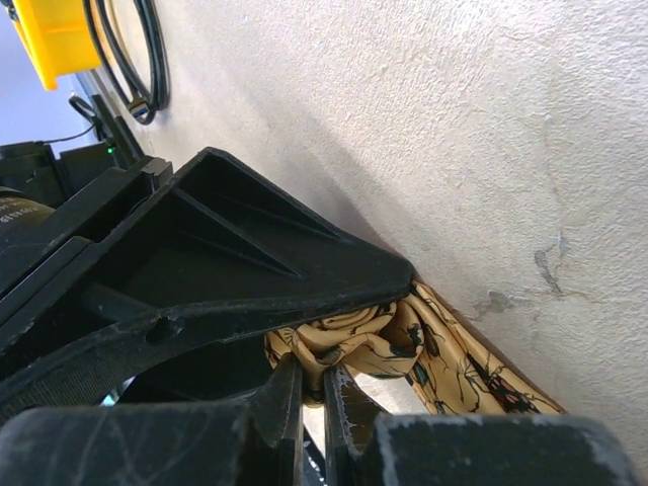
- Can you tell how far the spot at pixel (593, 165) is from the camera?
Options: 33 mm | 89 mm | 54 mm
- 89 mm
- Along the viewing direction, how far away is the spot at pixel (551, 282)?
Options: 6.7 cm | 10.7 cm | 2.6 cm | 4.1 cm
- 10.7 cm
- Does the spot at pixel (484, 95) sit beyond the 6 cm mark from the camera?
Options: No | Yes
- Yes
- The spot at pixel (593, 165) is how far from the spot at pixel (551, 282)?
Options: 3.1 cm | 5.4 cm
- 3.1 cm
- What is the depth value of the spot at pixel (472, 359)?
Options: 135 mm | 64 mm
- 135 mm
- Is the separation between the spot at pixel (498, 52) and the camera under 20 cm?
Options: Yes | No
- Yes
